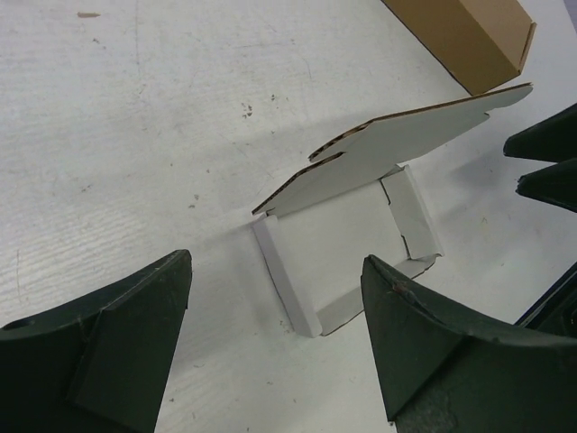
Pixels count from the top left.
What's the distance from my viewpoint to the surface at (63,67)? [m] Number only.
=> 0.202
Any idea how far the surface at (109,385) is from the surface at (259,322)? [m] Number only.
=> 0.148
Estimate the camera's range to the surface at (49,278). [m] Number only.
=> 0.180
